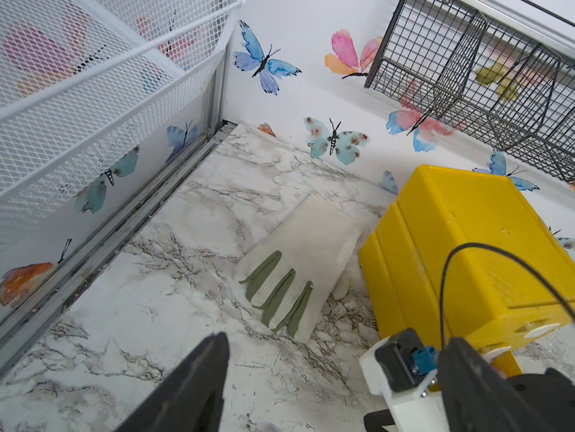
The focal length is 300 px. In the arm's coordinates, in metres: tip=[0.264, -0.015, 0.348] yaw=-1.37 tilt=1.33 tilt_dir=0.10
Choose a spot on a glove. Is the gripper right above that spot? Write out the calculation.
Glove: at (302, 263)
Spot straight below the gripper: below the picture
Gap right in the picture ≈ 0.077 m
Gap up in the picture ≈ 0.246 m
Picture right, in the arm's axes = (cos(yaw), sin(yaw)) = (cos(-1.37), sin(-1.37)) = (0.199, -0.980)
Picture up, in the arm's axes = (-sin(yaw), cos(yaw)) = (0.980, 0.199)
Move = gap right · picture right + gap up · picture up = 0.077 · (0.199, -0.980) + 0.246 · (0.980, 0.199) = (0.256, -0.027) m
Target = tip + move = (0.264, -0.015) + (0.256, -0.027) = (0.520, -0.042) m
Length of the move = √(0.256² + (-0.027)²) = 0.257 m
Lined up (within 0.02 m)? 0.257 ≥ 0.02, so no
